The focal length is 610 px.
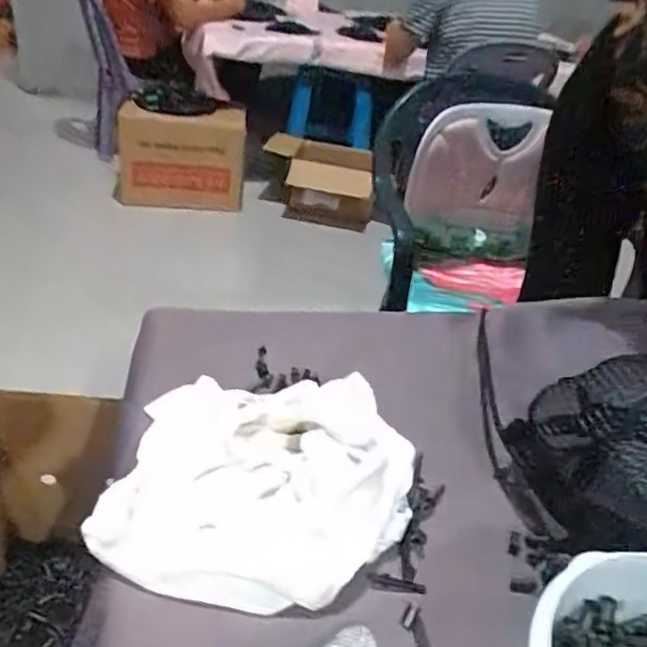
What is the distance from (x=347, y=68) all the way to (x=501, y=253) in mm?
1228

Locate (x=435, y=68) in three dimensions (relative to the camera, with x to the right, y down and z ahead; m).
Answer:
(0.345, -0.786, 1.884)

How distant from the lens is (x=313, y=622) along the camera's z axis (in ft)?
1.191

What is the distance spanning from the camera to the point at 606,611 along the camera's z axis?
339mm

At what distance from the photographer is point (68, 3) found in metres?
2.211

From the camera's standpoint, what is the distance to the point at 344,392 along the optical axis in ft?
1.567

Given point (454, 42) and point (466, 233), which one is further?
point (454, 42)

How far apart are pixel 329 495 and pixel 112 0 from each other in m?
2.174

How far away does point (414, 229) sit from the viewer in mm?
1129

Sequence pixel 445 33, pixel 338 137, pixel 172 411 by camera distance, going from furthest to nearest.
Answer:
pixel 338 137 > pixel 445 33 > pixel 172 411

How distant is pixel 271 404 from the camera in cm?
45.7

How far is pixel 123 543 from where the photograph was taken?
15.07 inches

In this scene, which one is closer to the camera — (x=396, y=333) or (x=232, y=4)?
(x=396, y=333)

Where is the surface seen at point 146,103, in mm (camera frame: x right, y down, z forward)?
(-569, -710, 1970)

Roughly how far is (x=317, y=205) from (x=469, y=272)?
1.056 m

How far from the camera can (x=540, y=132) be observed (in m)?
0.955

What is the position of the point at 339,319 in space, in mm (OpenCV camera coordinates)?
(18, -5, 668)

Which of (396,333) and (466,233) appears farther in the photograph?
(466,233)

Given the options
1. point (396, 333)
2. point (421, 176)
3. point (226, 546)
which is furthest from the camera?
point (421, 176)

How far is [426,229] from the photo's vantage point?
112.6 centimetres

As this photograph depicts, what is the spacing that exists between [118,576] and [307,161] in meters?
1.753

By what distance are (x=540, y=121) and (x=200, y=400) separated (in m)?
0.753

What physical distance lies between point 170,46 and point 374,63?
695 millimetres
